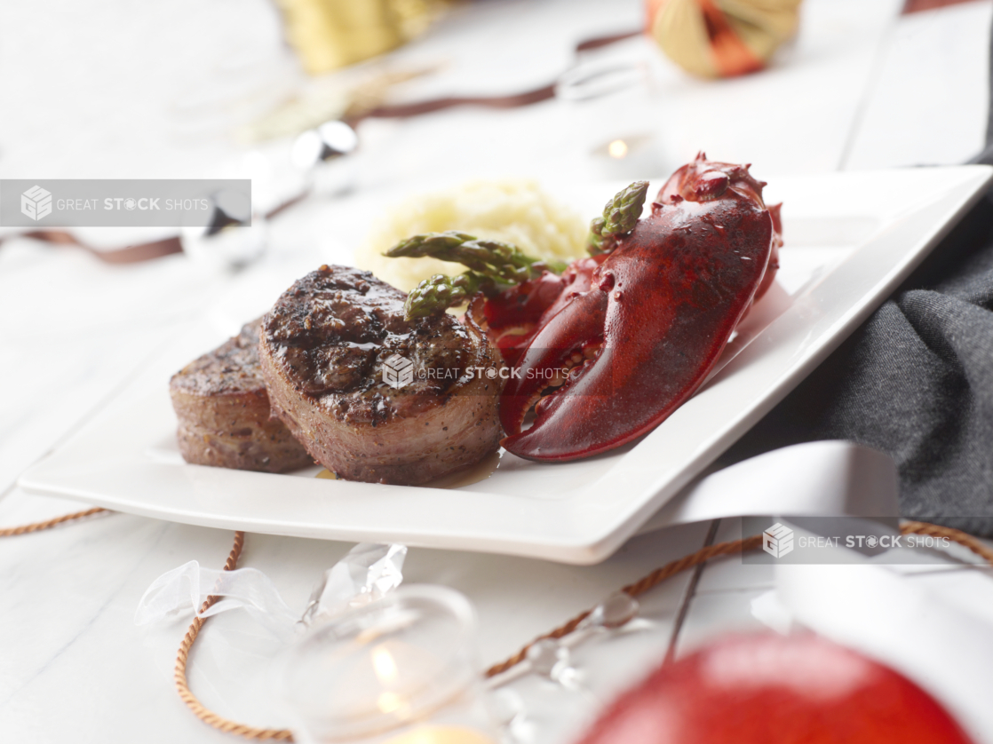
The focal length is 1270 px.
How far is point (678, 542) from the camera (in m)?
0.338
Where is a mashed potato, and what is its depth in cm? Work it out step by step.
Pixel: (479, 220)
Edges: (355, 252), (586, 220)
Size in pixels = sqrt((586 - 355)^2 + (252 - 220)^2) = 233 px
True size: about 9.0 cm
Depth = focal length * true size / size in pixels = 1270 * 9.0 / 233 = 49.1 cm
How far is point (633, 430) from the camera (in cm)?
35.8
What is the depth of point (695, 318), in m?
0.360
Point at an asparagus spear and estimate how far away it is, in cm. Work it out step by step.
Pixel: (471, 256)
Edges: (384, 254), (562, 262)
Size in pixels = sqrt((562 - 384)^2 + (262 - 254)^2) = 178 px
True size: about 5.9 cm
Depth = focal length * true size / size in pixels = 1270 * 5.9 / 178 = 42.1 cm
